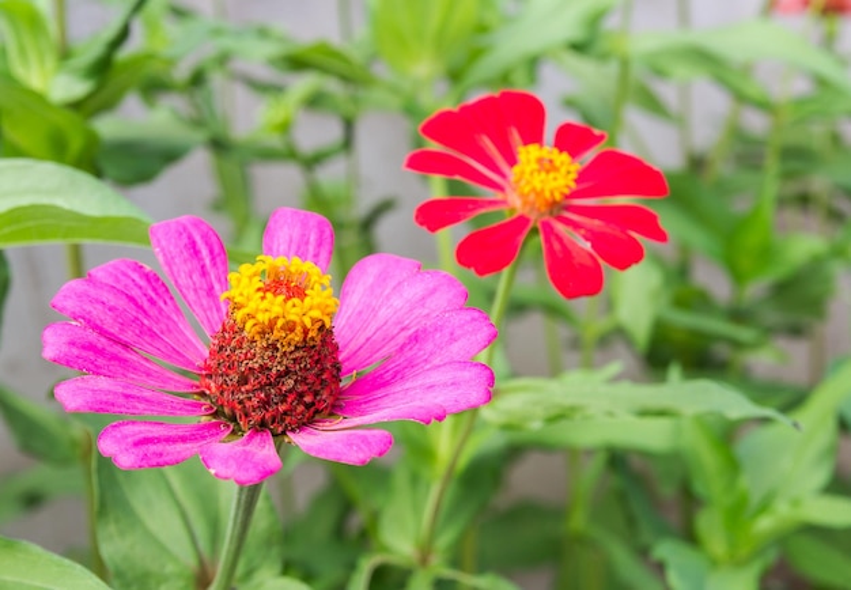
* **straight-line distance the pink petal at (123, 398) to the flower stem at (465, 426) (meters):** 0.08
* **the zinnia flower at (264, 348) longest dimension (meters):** 0.07
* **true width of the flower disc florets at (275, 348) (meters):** 0.02
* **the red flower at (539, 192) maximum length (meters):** 0.05
